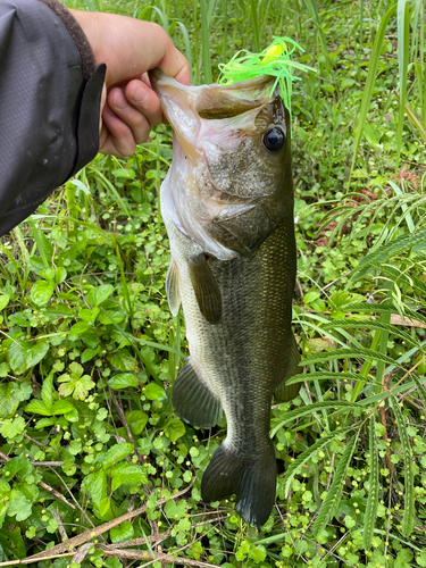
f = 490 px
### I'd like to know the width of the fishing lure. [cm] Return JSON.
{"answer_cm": 6.3}

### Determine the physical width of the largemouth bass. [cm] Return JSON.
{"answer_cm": 9.6}

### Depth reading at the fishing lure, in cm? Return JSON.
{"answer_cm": 32.2}

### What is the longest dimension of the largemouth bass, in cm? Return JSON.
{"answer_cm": 33.0}

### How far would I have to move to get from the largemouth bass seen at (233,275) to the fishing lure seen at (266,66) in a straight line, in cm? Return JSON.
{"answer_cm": 14.8}

